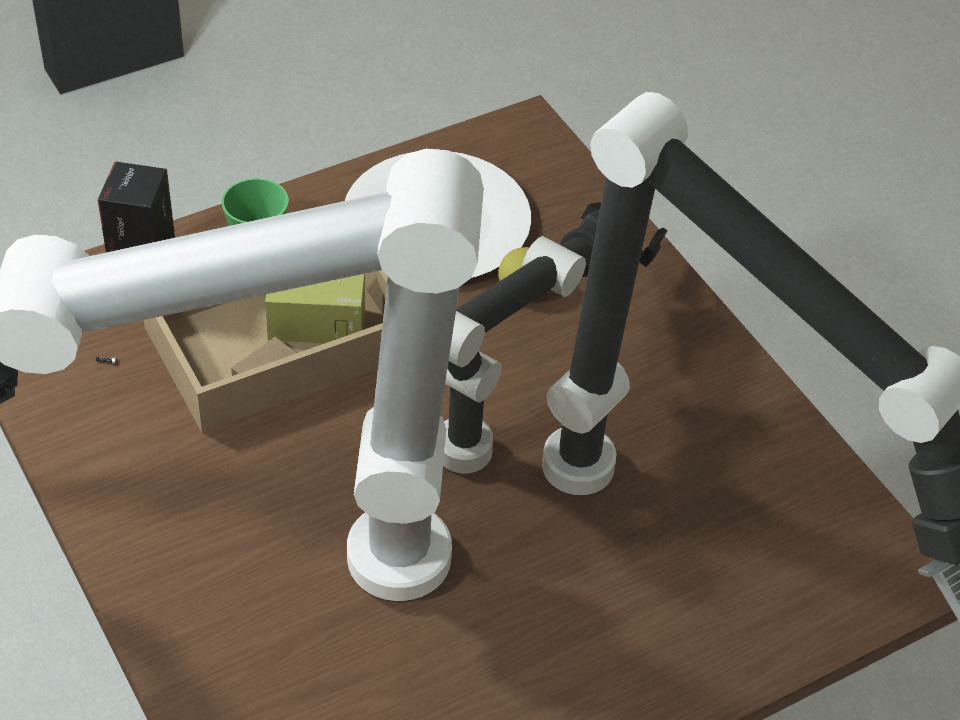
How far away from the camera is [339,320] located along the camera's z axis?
2323mm

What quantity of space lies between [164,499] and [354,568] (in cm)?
26.3

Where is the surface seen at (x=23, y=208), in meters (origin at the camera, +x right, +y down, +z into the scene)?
(-0.966, -0.320, 3.805)

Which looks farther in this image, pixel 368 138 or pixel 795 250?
pixel 368 138

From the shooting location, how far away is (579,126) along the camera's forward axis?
405.6 centimetres

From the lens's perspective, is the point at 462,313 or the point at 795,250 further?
the point at 462,313

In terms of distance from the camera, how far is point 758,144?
4041 mm

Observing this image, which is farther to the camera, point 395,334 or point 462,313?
point 462,313

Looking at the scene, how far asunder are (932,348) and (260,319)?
93.0 cm

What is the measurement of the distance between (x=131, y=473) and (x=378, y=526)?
0.36 metres

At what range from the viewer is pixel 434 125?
158.92 inches

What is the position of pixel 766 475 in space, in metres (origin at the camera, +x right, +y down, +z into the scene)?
(0.358, 0.144, 2.246)

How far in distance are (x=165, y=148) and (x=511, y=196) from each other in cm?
160.4

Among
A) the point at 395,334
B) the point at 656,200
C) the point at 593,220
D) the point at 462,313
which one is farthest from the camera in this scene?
the point at 656,200

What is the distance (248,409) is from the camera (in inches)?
89.15

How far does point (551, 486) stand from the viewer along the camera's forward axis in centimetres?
222.0

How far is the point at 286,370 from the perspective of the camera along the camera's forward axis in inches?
88.46

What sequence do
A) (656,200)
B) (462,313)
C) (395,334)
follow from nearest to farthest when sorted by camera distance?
(395,334), (462,313), (656,200)

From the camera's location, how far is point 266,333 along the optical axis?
2365 mm

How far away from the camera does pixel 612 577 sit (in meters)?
2.13

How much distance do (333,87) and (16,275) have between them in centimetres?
242.1

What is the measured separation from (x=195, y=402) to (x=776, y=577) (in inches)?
29.11

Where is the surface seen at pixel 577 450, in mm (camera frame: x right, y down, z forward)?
(118, 109, 2175)
